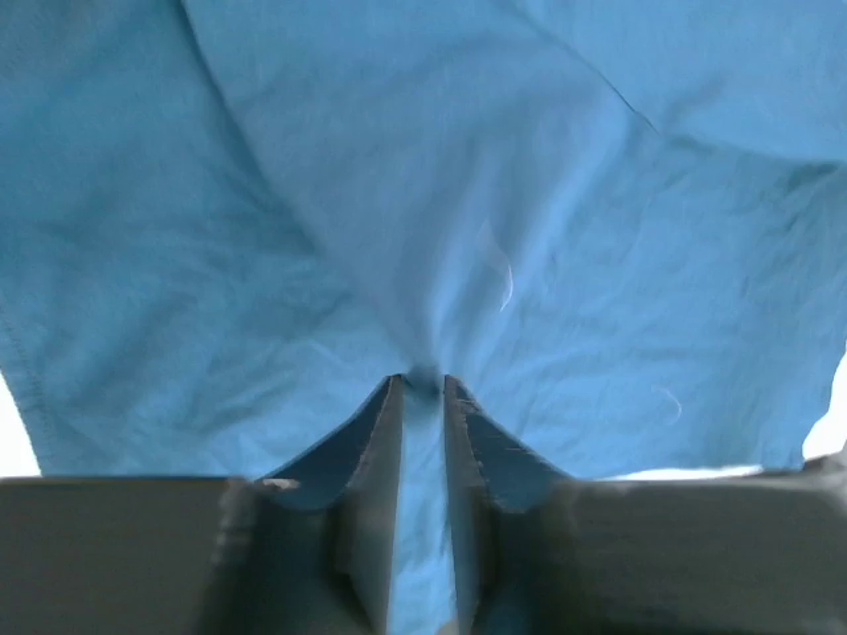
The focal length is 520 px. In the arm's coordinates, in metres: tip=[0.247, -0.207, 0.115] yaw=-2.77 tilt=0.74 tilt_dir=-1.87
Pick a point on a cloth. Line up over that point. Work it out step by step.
Cloth: at (569, 205)
Going straight down, the gripper lands at: (302, 304)
Gap right in the image ≈ 0.153 m
Gap up in the image ≈ 0.038 m
Image right, in the arm's axes = (cos(yaw), sin(yaw)) = (cos(-2.77), sin(-2.77)) = (-0.932, -0.363)
Image up, in the arm's axes = (-sin(yaw), cos(yaw)) = (0.363, -0.932)
Move = gap right × image right + gap up × image up = 0.153 × (-0.932, -0.363) + 0.038 × (0.363, -0.932) = (-0.129, -0.091) m
Goal = tip + move = (0.247, -0.207) + (-0.129, -0.091) = (0.118, -0.298) m
Length of the move = √((-0.129)² + (-0.091)²) = 0.158 m
Already lined up (within 0.02 m)? 0.158 ≥ 0.02, so no
